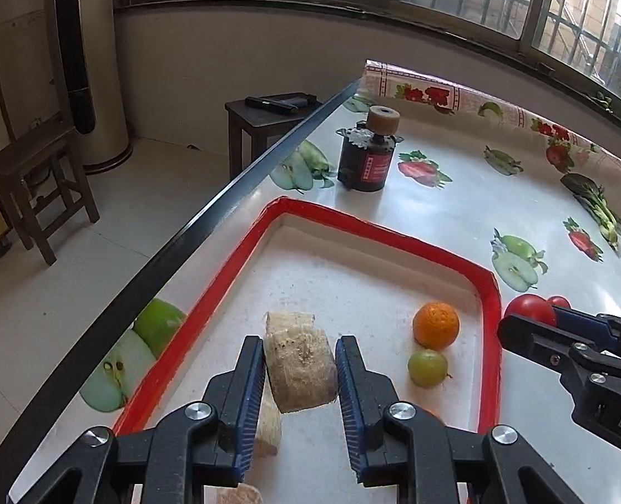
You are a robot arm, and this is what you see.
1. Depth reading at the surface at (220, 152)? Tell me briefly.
About 180.9 centimetres.
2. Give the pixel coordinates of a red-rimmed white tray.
(380, 234)
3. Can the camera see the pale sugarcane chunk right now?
Yes
